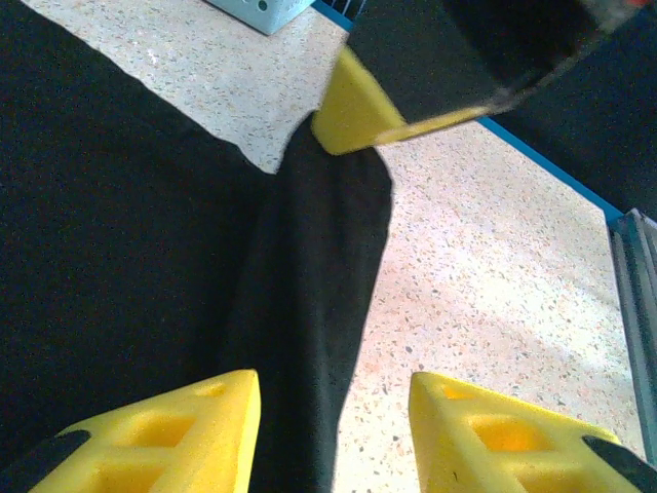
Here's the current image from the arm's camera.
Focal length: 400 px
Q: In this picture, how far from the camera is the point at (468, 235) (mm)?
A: 294
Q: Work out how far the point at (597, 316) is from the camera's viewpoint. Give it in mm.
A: 299
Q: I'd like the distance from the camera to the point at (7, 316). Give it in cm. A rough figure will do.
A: 14
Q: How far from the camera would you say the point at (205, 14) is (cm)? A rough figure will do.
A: 34
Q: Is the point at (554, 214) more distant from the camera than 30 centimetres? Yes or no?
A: Yes.
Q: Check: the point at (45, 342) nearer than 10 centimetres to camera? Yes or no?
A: No.
